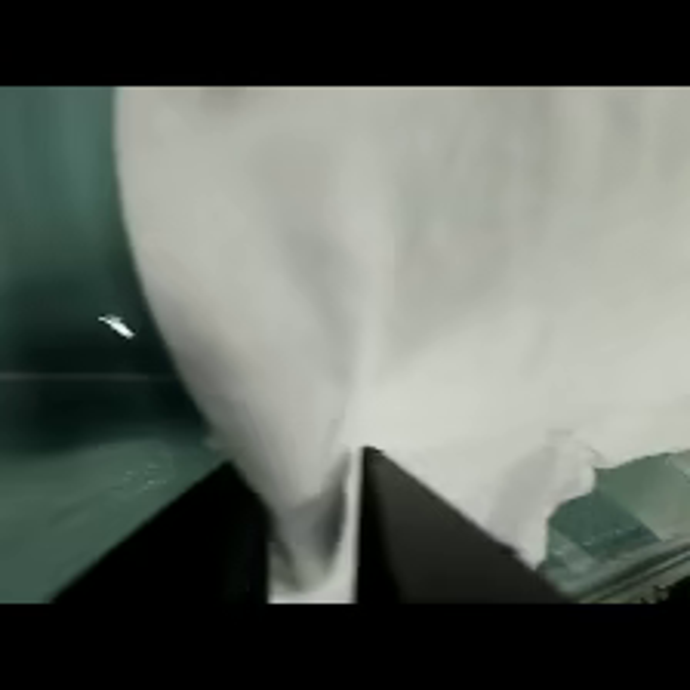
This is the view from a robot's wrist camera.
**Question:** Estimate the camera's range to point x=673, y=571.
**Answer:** approximately 24.3in

